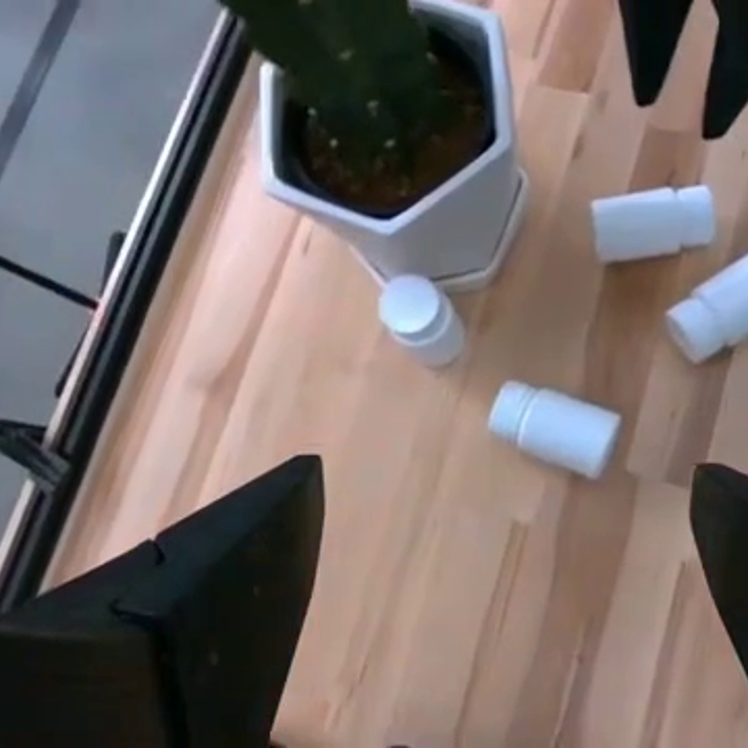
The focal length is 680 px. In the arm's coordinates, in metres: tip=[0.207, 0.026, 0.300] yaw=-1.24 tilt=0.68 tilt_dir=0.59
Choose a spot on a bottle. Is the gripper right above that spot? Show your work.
Bottle: at (557, 426)
Going straight down, the gripper lands at: (582, 566)
Error right in the picture ≈ -0.008 m
Error up in the picture ≈ 0.075 m
Picture right, in the arm's axes = (cos(yaw), sin(yaw)) = (cos(-1.24), sin(-1.24)) = (0.325, -0.946)
Picture up, in the arm's axes = (-sin(yaw), cos(yaw)) = (0.946, 0.325)
Move = error right × picture right + error up × picture up = -0.008 × (0.325, -0.946) + 0.075 × (0.946, 0.325) = (0.068, 0.032) m
New position = tip + move = (0.207, 0.026) + (0.068, 0.032) = (0.275, 0.058) m
Distance to move = √(0.068² + 0.032²) = 0.075 m
Lined up (within 0.02 m)? 0.075 ≥ 0.02, so no
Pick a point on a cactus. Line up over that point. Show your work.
Cactus: at (350, 44)
Going straight down, the gripper lands at: (582, 566)
Error right in the picture ≈ -0.073 m
Error up in the picture ≈ 0.193 m
Picture right, in the arm's axes = (cos(yaw), sin(yaw)) = (cos(-1.24), sin(-1.24)) = (0.325, -0.946)
Picture up, in the arm's axes = (-sin(yaw), cos(yaw)) = (0.946, 0.325)
Move = error right × picture right + error up × picture up = -0.073 × (0.325, -0.946) + 0.193 × (0.946, 0.325) = (0.159, 0.132) m
New position = tip + move = (0.207, 0.026) + (0.159, 0.132) = (0.366, 0.158) m
Distance to move = √(0.159² + 0.132²) = 0.207 m
Lined up to begin with (within 0.02 m)? 0.207 ≥ 0.02, so no
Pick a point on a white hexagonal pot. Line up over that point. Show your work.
White hexagonal pot: at (445, 239)
Going straight down, the gripper lands at: (582, 566)
Error right in the picture ≈ -0.062 m
Error up in the picture ≈ 0.170 m
Picture right, in the arm's axes = (cos(yaw), sin(yaw)) = (cos(-1.24), sin(-1.24)) = (0.325, -0.946)
Picture up, in the arm's axes = (-sin(yaw), cos(yaw)) = (0.946, 0.325)
Move = error right × picture right + error up × picture up = -0.062 × (0.325, -0.946) + 0.170 × (0.946, 0.325) = (0.141, 0.114) m
New position = tip + move = (0.207, 0.026) + (0.141, 0.114) = (0.348, 0.140) m
Distance to move = √(0.141² + 0.114²) = 0.181 m
Lined up to begin with (within 0.02 m)? 0.181 ≥ 0.02, so no
